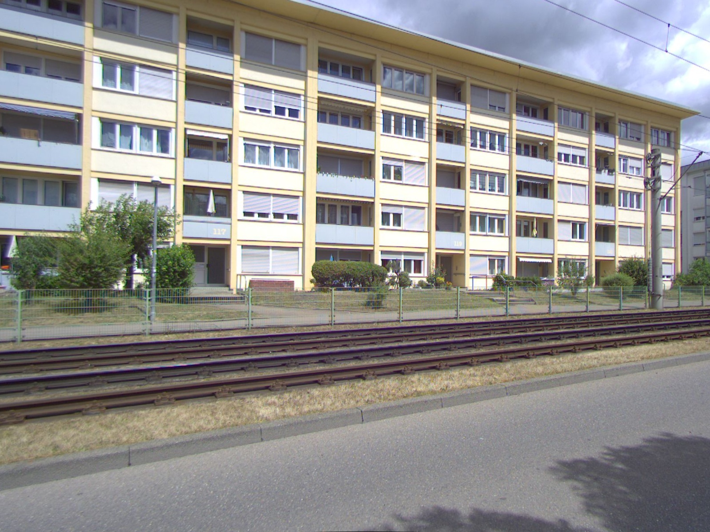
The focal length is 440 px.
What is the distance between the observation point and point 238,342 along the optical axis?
1036 cm

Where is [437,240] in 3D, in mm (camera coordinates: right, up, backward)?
(5063, 1470, -26476)

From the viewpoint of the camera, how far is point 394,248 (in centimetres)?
2563

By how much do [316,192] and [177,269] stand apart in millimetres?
9421

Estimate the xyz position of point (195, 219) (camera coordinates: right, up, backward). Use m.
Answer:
(-7.58, 2.15, -21.17)

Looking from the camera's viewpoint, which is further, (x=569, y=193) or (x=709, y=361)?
(x=569, y=193)

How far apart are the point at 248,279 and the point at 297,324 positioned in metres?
9.80

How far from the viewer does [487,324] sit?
12.5m

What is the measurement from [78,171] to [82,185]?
1.97 feet

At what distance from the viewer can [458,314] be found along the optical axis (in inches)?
624

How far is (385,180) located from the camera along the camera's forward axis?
83.2ft

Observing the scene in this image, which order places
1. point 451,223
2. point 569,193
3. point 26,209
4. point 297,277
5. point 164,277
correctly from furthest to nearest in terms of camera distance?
point 569,193 > point 451,223 > point 297,277 > point 26,209 > point 164,277

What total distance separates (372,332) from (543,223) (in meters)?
28.4

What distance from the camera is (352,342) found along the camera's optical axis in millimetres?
10288

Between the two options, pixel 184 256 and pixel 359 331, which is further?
pixel 184 256

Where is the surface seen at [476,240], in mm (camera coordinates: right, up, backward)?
(7856, 1567, -27862)

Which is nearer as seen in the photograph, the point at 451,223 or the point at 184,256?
the point at 184,256

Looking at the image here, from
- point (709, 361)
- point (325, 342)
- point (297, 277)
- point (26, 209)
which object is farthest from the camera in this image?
point (297, 277)

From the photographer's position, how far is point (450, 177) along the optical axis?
2825 centimetres

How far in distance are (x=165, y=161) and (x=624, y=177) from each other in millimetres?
32546

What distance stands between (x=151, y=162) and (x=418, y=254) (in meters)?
15.0

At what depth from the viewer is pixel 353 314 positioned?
48.8ft

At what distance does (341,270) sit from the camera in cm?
2161
